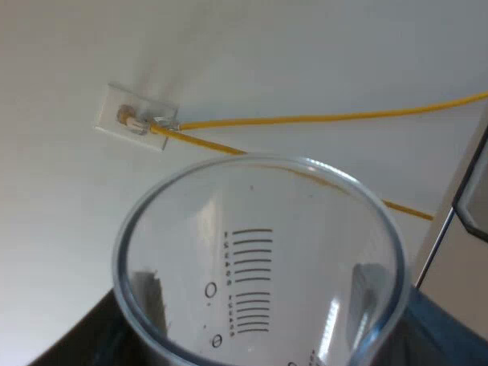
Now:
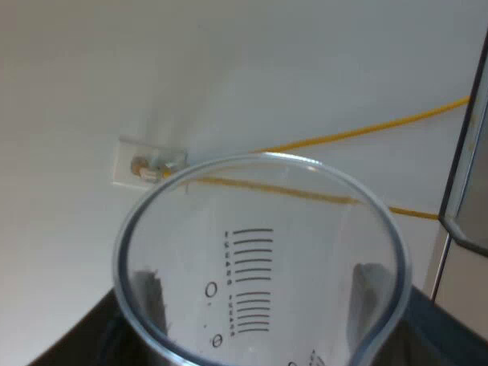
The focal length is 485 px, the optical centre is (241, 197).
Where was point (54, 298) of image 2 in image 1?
[20, 237]
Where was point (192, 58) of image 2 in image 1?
[196, 11]
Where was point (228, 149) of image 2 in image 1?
[219, 112]
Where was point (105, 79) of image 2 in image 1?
[103, 18]
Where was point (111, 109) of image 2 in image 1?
[104, 51]
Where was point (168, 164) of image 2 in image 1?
[156, 118]
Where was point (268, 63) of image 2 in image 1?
[273, 30]
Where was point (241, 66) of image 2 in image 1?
[245, 28]
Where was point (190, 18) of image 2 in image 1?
out of view
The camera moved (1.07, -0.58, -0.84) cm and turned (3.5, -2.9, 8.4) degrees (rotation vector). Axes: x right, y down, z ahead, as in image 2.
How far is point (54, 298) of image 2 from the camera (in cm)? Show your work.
Same point in image 1: (20, 237)
Lens distortion: small
With the camera's turn undone = (20, 237) rotated by (-3.5, 2.9, -8.4) degrees = (57, 296)
Parallax in x = 57 − 54 = 3 px, too small to triangulate
Depth ≈ 82.3 cm
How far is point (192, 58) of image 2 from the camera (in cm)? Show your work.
Same point in image 1: (196, 11)
Lens distortion: small
With the camera's turn undone = (196, 11) rotated by (-3.5, 2.9, -8.4) degrees = (197, 51)
Parallax in y = 51 − 58 = -7 px, too small to triangulate
Depth ≈ 80.3 cm
